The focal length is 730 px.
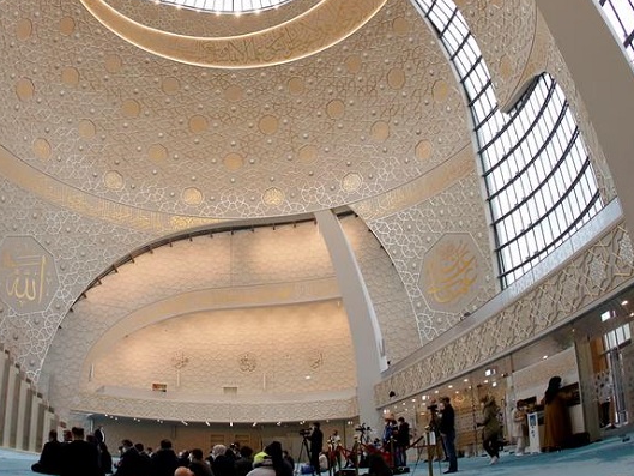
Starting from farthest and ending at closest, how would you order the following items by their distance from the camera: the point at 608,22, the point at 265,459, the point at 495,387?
the point at 495,387, the point at 608,22, the point at 265,459

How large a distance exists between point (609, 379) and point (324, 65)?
24560 millimetres

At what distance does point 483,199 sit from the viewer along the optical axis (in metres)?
33.1

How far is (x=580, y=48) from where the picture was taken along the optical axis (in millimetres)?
18462

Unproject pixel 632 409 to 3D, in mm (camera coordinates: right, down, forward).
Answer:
(6922, 3773, 17392)

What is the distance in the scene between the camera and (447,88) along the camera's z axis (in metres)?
35.6

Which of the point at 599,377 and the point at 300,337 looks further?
the point at 300,337

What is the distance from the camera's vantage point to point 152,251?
42181 millimetres

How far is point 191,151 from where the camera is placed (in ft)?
133

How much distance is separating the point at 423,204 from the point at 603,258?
17834mm

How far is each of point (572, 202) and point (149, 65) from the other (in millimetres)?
22611

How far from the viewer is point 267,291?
4367cm

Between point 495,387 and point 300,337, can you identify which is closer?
point 495,387

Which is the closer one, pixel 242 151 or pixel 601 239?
pixel 601 239

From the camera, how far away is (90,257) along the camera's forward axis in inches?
1504

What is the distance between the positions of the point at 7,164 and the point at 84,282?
24.3 feet

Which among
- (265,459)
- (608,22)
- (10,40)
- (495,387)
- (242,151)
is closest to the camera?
(265,459)

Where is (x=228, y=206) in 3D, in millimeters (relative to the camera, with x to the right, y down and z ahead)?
(-5165, -1808, 41836)

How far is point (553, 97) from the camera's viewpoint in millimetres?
26167

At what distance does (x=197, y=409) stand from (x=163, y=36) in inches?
837

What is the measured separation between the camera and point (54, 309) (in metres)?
36.7

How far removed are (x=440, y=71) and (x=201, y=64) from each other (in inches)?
496

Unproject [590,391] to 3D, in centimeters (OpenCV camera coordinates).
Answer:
(656, 369, 1887)
